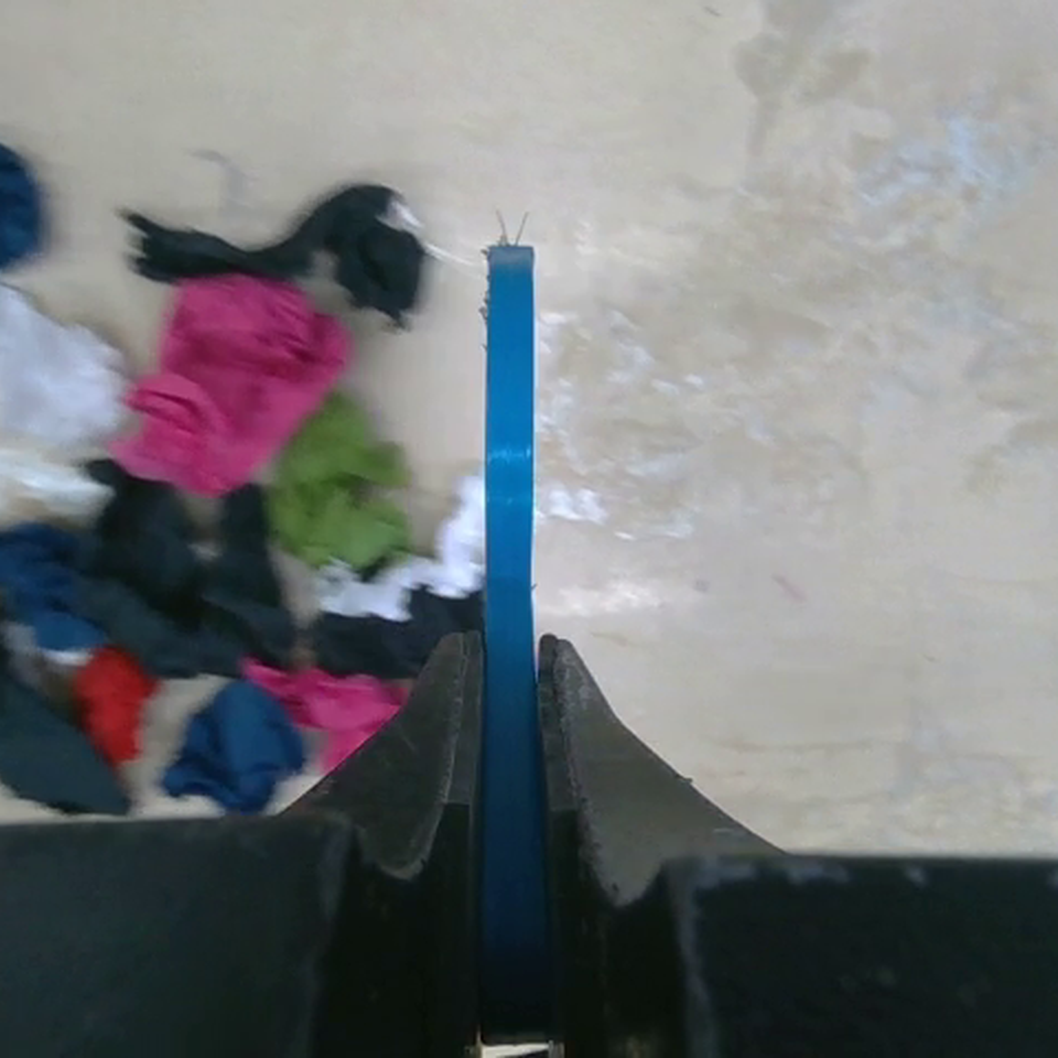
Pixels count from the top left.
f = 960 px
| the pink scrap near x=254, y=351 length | 6.7 centimetres. |
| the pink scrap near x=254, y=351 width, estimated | 4.5 centimetres. |
